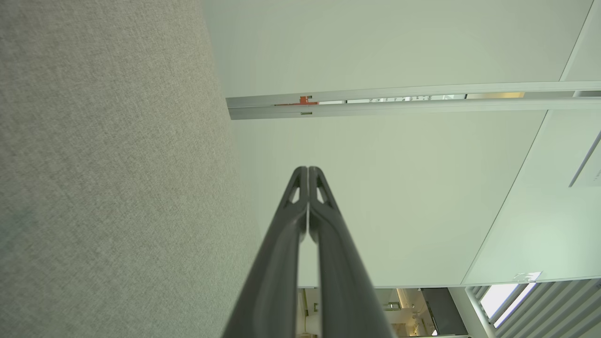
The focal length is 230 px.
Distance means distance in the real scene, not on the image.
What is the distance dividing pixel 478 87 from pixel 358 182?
0.455m

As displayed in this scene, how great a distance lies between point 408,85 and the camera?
641 millimetres

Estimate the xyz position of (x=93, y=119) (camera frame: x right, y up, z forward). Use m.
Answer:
(-0.138, 0.028, 0.147)

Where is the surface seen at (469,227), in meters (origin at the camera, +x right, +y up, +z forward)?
(0.686, -0.271, 0.908)

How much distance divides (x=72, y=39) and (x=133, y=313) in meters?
0.201

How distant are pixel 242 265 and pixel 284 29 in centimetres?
56.4

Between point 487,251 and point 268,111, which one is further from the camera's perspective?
point 487,251

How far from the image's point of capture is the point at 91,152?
0.146 meters

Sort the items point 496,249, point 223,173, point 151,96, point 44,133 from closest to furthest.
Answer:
1. point 44,133
2. point 151,96
3. point 223,173
4. point 496,249

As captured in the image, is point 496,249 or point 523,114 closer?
point 523,114

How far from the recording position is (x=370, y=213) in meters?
0.896

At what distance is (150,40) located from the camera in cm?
20.2

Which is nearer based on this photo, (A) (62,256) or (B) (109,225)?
(A) (62,256)

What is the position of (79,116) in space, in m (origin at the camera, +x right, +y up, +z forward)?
(-0.139, 0.028, 0.138)

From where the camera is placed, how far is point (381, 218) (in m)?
0.909

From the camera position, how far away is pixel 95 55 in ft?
0.490

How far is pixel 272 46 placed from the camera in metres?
0.613

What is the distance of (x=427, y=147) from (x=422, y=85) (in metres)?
0.208

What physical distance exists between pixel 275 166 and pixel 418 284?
0.937m

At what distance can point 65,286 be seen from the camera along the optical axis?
0.127m

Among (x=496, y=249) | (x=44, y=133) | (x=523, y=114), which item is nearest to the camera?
(x=44, y=133)

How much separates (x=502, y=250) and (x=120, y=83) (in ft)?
4.535

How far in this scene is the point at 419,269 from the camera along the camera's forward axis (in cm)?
105.2
